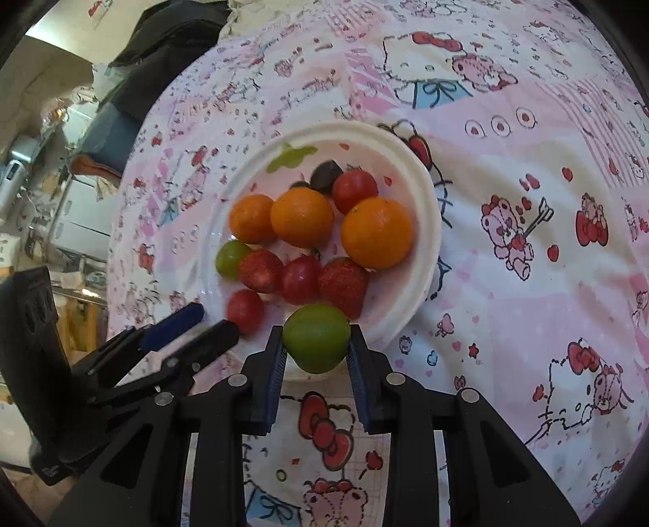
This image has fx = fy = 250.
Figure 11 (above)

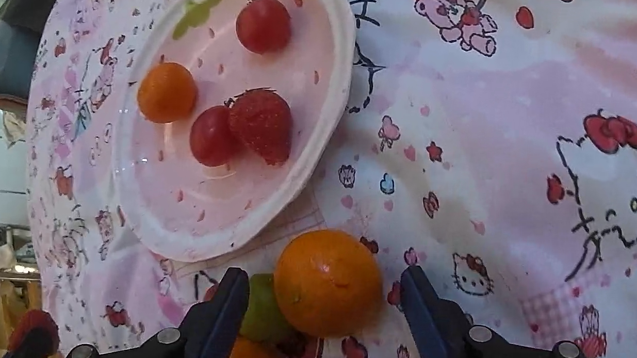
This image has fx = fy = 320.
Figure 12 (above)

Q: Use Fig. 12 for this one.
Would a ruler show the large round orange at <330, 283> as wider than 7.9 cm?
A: nope
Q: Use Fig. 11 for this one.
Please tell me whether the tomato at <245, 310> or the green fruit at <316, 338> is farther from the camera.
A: The tomato is the more distant one.
